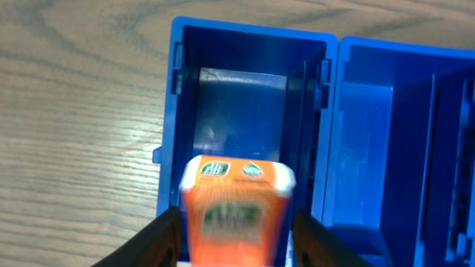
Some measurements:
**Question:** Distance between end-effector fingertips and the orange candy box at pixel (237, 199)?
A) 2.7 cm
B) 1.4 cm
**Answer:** A

